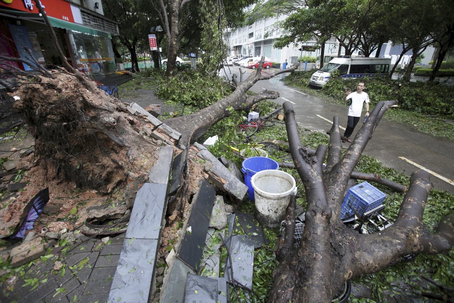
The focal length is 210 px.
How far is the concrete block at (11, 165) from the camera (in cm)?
340.8
